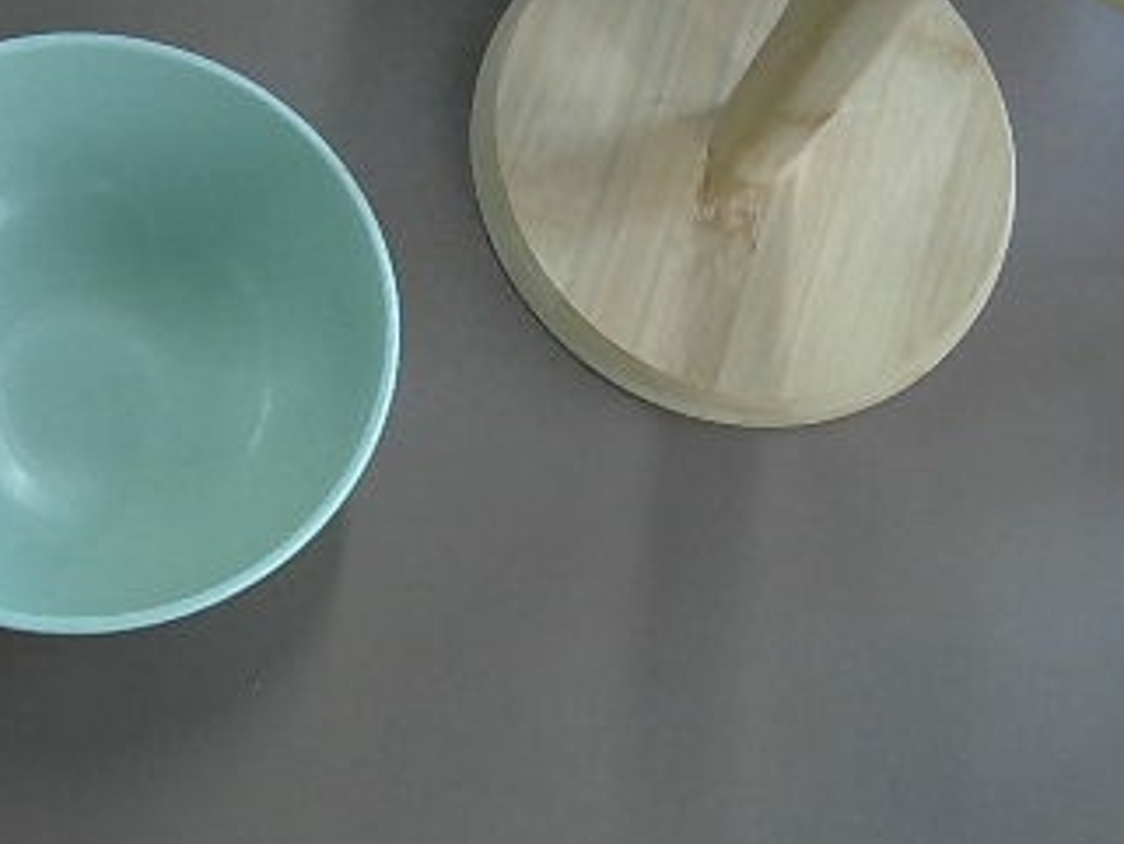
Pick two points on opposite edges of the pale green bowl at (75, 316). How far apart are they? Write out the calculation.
Physical span ≈ 13.3 cm
Opposite edges: (77, 36), (77, 632)
Span in the image = 632 - 36 = 596 px
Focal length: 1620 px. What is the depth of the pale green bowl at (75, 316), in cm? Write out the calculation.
Distance from the camera = focal length · physical span / span in the image = 1620 · 13.3 / 596 = 36.2 cm
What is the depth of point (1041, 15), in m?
0.47
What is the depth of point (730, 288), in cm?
42.0
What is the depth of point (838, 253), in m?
0.43
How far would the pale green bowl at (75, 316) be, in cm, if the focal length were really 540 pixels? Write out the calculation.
Distance from the camera = focal length · physical span / span in the image = 540 · 13.3 / 596 = 12.1 cm
